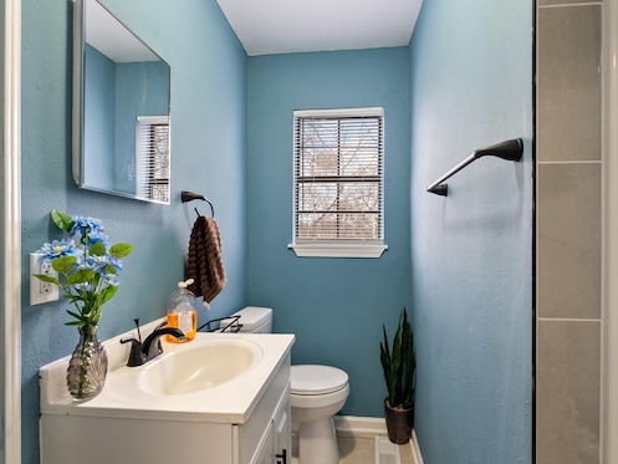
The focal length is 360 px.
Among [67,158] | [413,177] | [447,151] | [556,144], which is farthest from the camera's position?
[413,177]

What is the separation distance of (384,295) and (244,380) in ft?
4.97

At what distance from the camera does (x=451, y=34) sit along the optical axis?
1388mm

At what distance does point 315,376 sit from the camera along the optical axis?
2.03 metres

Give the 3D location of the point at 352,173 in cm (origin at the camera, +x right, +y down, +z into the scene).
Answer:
(30, -40, 252)

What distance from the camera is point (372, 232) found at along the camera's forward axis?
2473 millimetres

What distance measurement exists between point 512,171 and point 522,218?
12 cm

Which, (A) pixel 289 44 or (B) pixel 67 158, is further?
(A) pixel 289 44

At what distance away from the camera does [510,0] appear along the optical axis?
870mm

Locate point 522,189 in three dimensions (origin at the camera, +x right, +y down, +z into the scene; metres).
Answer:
(0.48, -0.09, 0.80)

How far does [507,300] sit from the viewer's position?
0.87 meters

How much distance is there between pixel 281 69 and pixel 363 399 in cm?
228

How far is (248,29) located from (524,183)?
2.04 meters

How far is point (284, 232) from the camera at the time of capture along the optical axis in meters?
2.49

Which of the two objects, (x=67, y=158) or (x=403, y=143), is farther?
(x=403, y=143)

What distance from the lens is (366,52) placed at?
2437mm

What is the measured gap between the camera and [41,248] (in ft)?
2.93

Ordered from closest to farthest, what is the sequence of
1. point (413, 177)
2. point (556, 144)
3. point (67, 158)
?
1. point (556, 144)
2. point (67, 158)
3. point (413, 177)

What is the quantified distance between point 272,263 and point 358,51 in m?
1.52

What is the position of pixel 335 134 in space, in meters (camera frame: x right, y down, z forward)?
(0.18, -0.67, 2.53)

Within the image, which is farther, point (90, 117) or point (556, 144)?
point (90, 117)

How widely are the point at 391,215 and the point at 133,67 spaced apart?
1.67 m

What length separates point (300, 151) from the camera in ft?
8.37
